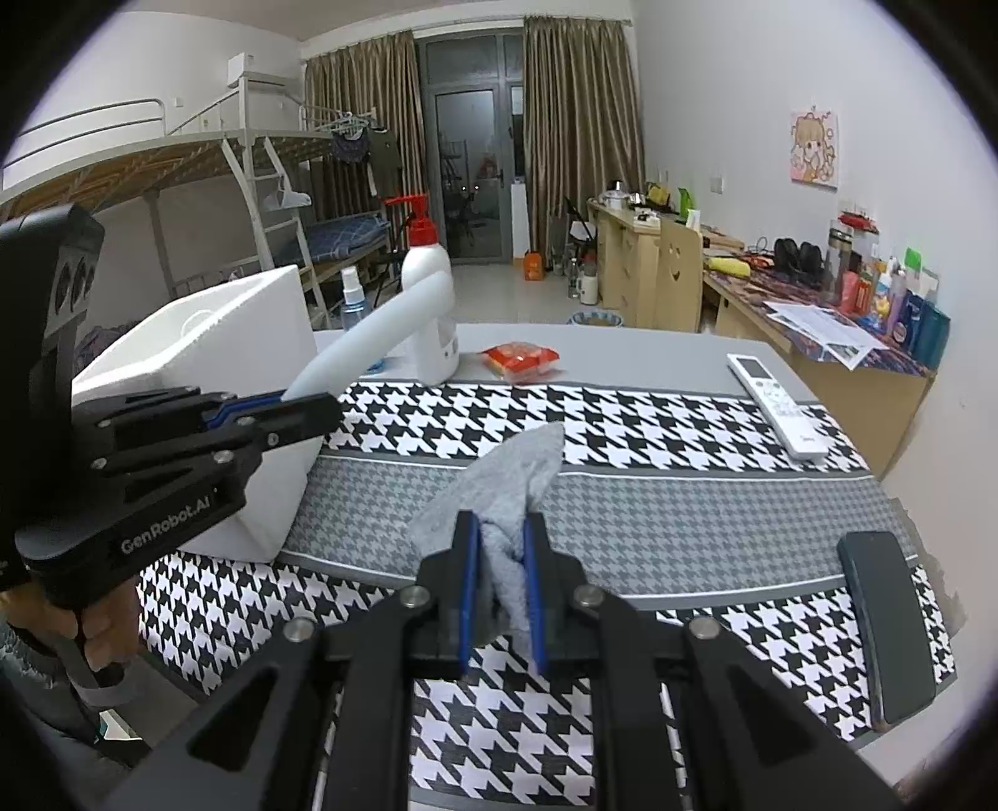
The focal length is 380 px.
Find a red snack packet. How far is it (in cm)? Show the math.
Pixel: (518, 362)
Opposite edges: (489, 368), (558, 353)
Span in pixels = √((558 - 489)² + (368 - 353)²) = 71 px
Physical span ≈ 7.6 cm
Distance = focal length × physical span / span in pixels = 380 × 7.6 / 71 = 40.7 cm
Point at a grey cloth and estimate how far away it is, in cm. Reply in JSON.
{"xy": [507, 483], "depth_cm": 13.2}
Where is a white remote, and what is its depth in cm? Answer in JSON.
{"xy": [784, 415], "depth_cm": 30.7}
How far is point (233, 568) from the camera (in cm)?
22.0
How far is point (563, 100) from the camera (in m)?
2.551
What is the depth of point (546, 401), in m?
0.373
